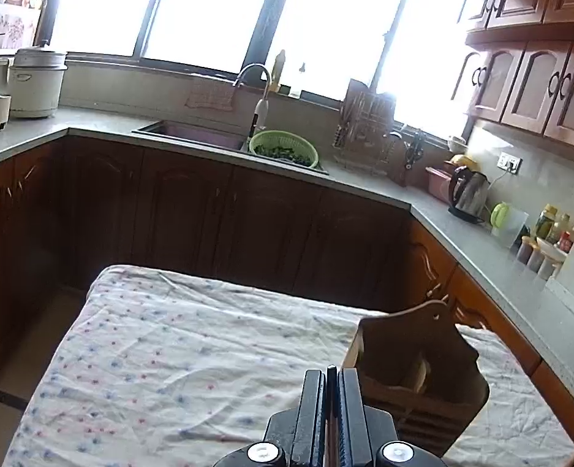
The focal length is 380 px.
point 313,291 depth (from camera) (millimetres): 1614
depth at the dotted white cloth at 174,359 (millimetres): 443
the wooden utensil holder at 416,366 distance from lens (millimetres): 360
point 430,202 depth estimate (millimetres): 1637
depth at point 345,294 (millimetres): 1616
